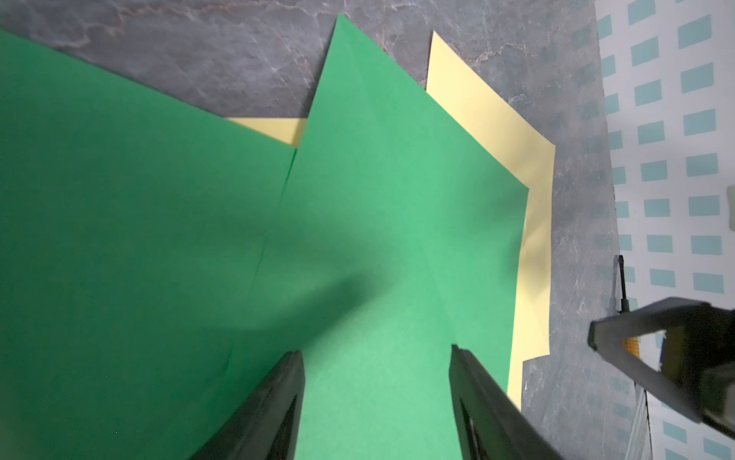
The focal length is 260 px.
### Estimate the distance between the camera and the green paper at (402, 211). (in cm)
roughly 13.0 centimetres

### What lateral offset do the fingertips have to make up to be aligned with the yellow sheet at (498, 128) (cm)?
9.7 centimetres to the right

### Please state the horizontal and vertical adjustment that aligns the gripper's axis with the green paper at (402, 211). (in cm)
1.6 centimetres to the right, then 3.4 centimetres up

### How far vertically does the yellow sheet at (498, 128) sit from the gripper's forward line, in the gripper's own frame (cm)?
6.0 centimetres up

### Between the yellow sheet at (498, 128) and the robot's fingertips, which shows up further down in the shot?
the robot's fingertips

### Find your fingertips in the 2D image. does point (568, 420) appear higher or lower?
lower

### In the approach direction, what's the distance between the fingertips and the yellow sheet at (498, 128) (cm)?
roughly 14.3 centimetres

